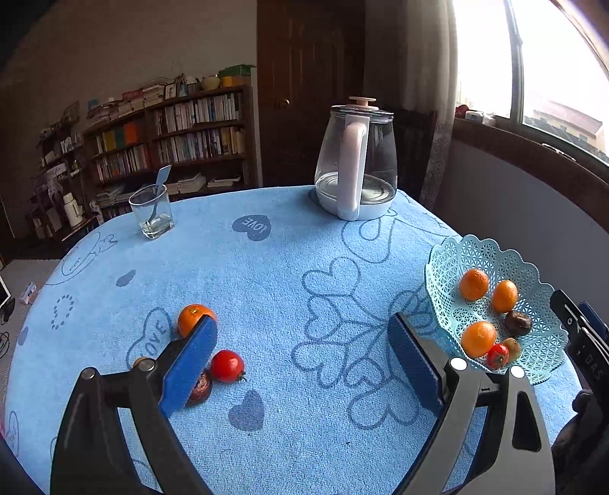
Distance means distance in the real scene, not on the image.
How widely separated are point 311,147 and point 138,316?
5.961 feet

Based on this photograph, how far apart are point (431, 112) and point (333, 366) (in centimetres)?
112.4

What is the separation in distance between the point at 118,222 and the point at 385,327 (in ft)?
1.720

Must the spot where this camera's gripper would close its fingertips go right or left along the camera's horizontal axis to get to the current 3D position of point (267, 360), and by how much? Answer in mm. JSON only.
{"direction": "left", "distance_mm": 31}

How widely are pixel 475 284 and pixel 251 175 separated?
1769mm

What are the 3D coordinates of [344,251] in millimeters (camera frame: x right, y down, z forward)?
(57, 0, 314)

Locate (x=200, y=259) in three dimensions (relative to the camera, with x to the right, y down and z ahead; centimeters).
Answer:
(-13.9, 1.2, 29.9)

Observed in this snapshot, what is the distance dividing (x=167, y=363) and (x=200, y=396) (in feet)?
0.373

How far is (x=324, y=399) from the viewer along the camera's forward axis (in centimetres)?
16.3

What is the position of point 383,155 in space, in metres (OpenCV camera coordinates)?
(0.132, -0.155, 0.342)

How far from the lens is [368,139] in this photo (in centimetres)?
32.5

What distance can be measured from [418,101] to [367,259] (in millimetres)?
1072

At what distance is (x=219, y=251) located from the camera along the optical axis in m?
0.317

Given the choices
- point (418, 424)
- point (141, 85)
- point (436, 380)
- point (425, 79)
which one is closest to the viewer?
point (436, 380)

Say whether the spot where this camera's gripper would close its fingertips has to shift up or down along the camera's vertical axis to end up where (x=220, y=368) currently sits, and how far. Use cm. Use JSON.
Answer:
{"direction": "down", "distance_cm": 6.1}

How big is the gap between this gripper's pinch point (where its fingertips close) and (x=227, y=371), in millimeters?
94

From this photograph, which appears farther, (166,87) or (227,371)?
(166,87)

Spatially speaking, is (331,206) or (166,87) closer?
(331,206)

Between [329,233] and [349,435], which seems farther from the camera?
[329,233]

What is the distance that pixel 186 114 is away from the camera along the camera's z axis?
4.528ft

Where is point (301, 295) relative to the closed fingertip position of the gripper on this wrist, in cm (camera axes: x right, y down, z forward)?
(0.0, 1.4, 12.3)

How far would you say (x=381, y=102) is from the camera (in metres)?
1.169

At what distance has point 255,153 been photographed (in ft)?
5.649

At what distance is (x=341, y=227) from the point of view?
0.367 m

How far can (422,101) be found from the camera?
0.864 m

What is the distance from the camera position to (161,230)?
1.163ft

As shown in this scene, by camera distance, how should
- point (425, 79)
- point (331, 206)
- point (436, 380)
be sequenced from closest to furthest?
point (436, 380), point (331, 206), point (425, 79)
